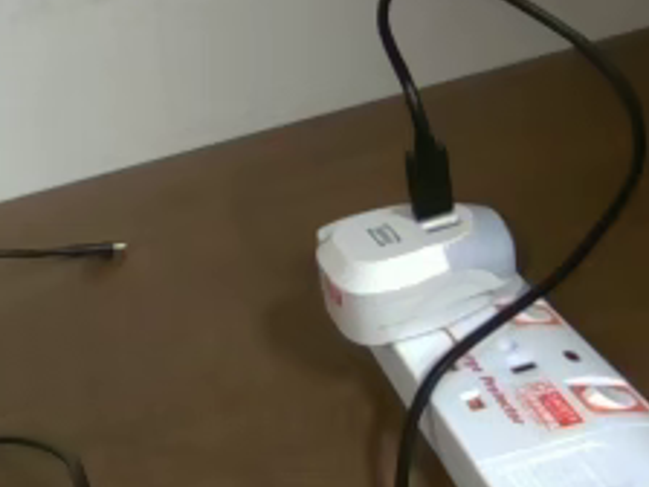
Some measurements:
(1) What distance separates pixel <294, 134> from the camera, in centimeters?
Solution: 62.6
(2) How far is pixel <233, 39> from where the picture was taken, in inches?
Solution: 23.8
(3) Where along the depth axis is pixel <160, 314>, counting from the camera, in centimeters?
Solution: 45.8
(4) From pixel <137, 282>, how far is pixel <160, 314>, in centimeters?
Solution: 3.5
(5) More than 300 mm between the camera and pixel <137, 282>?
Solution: yes
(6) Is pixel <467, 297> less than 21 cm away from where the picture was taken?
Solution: no
